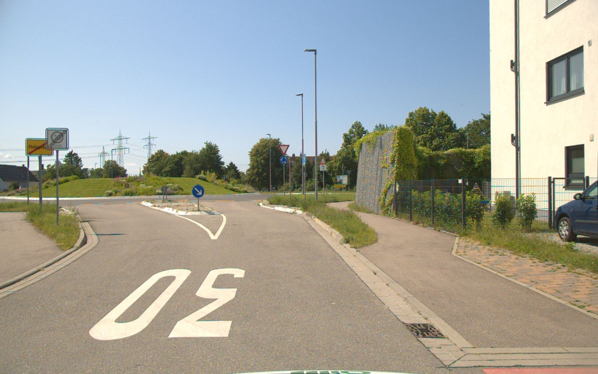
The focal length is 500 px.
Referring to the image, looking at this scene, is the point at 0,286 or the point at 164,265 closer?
the point at 0,286

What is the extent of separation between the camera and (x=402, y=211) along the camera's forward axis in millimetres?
21844

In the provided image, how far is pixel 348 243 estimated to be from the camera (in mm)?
12540

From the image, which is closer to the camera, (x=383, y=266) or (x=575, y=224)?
(x=383, y=266)

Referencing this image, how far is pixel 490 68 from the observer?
21995 mm

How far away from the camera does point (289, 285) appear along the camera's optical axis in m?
7.73

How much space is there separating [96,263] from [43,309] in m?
3.76

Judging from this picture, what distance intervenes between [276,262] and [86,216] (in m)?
17.7

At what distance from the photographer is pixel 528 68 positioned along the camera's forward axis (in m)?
18.8

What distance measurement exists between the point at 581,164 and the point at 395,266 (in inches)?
389

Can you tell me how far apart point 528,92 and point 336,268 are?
13273mm

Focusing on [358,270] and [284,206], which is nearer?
[358,270]

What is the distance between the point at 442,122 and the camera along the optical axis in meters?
72.9

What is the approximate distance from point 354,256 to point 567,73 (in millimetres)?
10612

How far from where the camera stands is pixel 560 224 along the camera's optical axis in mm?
12322

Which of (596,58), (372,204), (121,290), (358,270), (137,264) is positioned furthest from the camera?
(372,204)

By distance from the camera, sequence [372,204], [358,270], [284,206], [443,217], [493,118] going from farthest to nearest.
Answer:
[284,206]
[372,204]
[493,118]
[443,217]
[358,270]

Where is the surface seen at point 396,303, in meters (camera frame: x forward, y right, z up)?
(6.69, 1.23, -1.52)

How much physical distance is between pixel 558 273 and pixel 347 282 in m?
3.57

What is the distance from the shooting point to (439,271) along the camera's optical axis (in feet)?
28.3

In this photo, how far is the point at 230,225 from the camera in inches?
689

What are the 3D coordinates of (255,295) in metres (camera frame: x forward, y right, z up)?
(6.95, -0.66, -1.47)

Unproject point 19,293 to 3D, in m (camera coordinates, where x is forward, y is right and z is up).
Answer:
(7.45, -4.21, -1.55)
